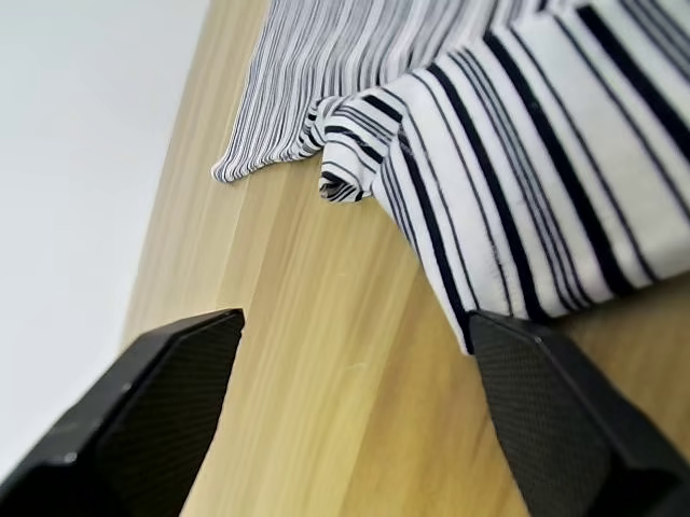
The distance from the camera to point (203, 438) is 3 inches.
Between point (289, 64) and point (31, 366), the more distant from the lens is point (31, 366).
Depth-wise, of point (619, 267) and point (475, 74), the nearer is point (619, 267).
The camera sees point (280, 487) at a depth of 7 inches.
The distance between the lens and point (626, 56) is 3 inches.
